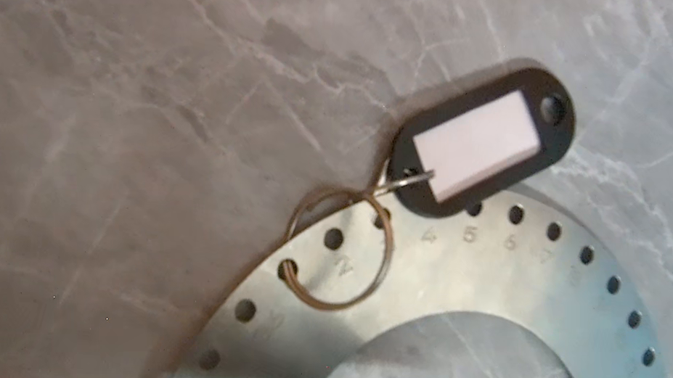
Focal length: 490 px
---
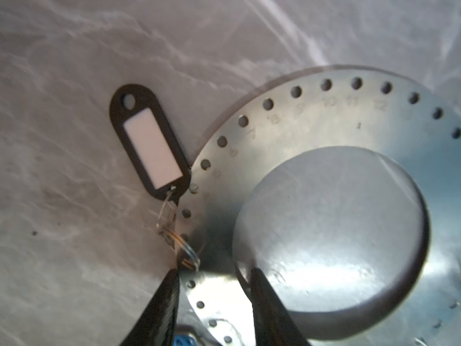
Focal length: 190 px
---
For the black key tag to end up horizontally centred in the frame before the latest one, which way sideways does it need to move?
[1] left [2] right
[1] left
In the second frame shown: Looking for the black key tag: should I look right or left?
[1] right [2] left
[2] left
